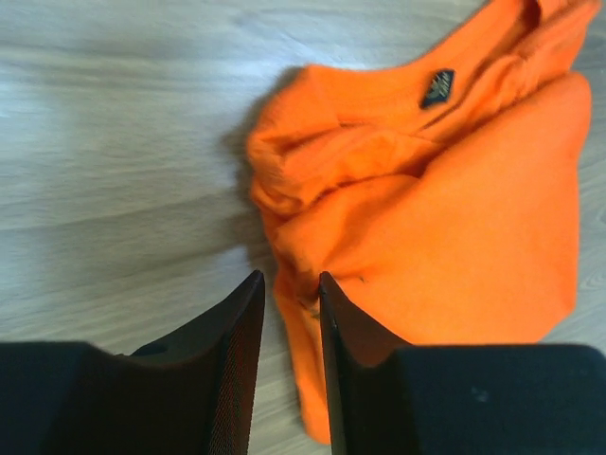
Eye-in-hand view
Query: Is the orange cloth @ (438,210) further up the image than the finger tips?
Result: yes
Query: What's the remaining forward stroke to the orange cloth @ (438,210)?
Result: about 1.7 in
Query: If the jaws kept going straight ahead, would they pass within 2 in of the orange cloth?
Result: no
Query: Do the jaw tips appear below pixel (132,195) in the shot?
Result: yes
